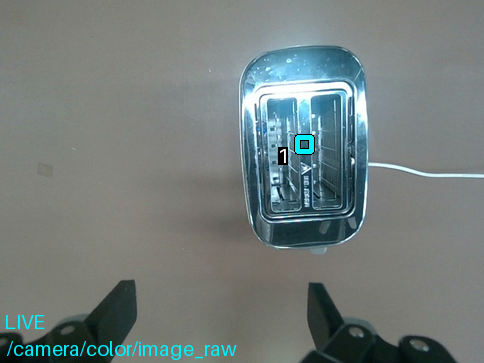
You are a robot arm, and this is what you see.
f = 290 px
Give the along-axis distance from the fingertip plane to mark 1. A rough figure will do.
21 cm
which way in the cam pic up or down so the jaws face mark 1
up
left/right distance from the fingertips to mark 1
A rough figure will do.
right: 9 cm
